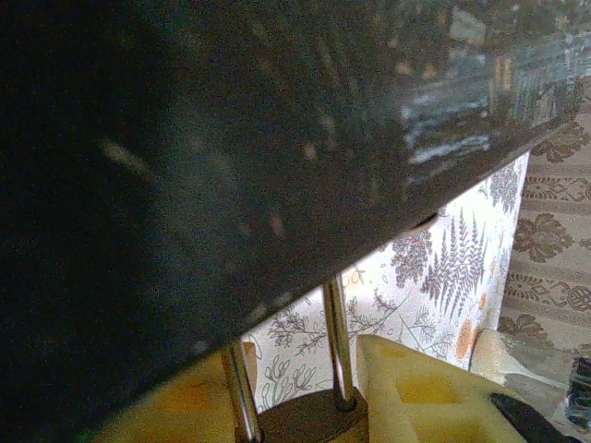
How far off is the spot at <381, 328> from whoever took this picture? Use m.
~0.218 m
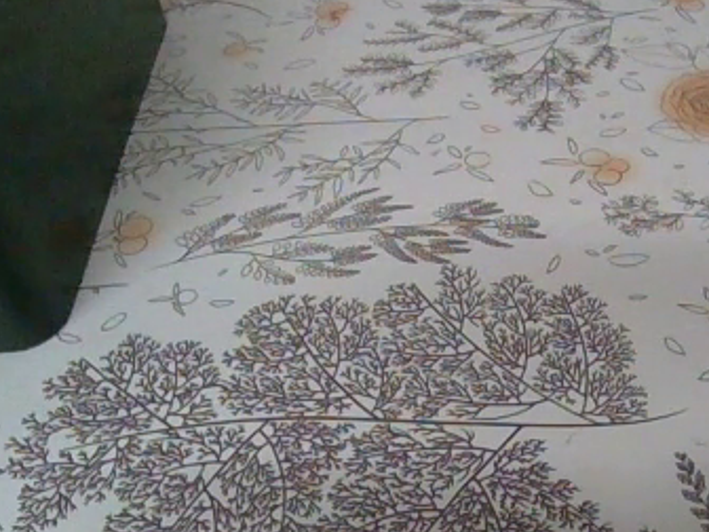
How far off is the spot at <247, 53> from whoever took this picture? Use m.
~0.325 m
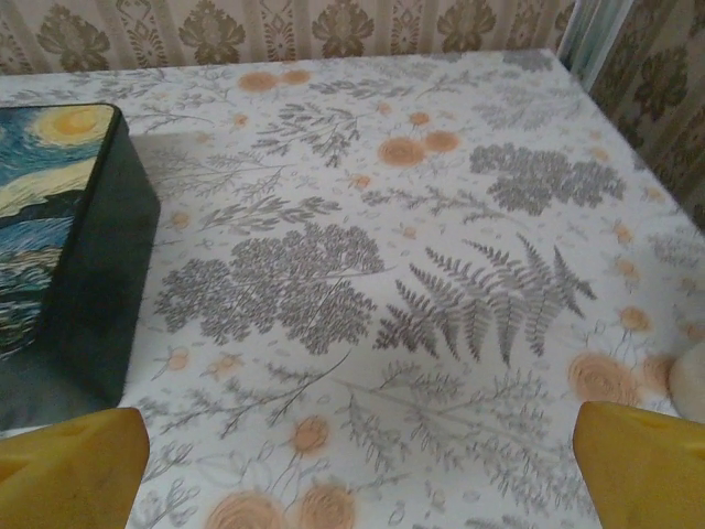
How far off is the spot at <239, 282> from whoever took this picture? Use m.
~0.295 m
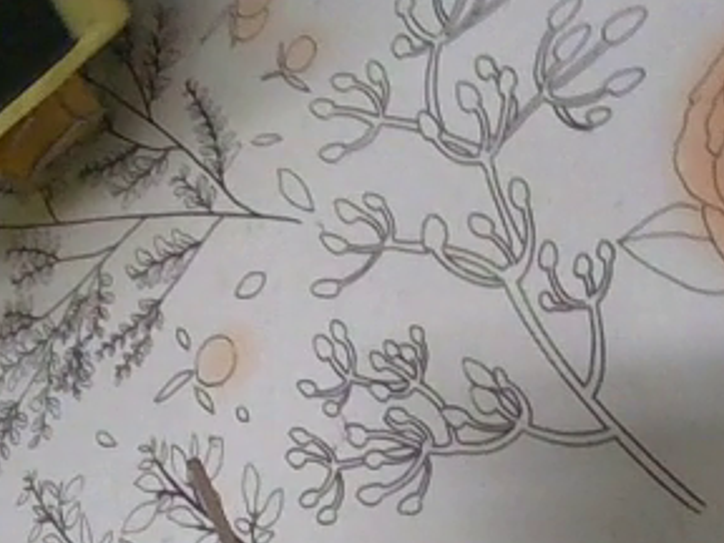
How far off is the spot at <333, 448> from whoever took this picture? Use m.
~0.143 m
